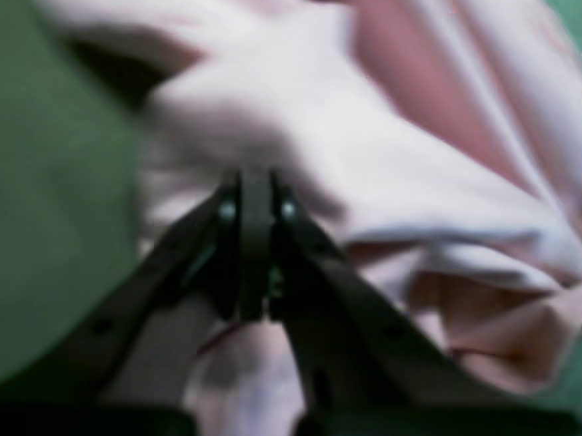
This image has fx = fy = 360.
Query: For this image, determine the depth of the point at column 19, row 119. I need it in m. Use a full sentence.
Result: The point at column 19, row 119 lies at roughly 0.118 meters from the camera.
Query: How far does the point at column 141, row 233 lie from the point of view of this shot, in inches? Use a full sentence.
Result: The point at column 141, row 233 has a depth from the camera of 5.4 inches.
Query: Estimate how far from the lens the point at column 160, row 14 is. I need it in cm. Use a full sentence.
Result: Relative to the camera, the point at column 160, row 14 sits at a depth of 14.1 centimeters.
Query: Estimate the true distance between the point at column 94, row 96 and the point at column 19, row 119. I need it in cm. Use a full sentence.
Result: Between the point at column 94, row 96 and the point at column 19, row 119, the distance is 2.8 centimeters.
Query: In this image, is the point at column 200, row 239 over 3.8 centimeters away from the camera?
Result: yes
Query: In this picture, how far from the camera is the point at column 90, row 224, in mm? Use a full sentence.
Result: In this image, the depth of the point at column 90, row 224 is roughly 128 millimeters.
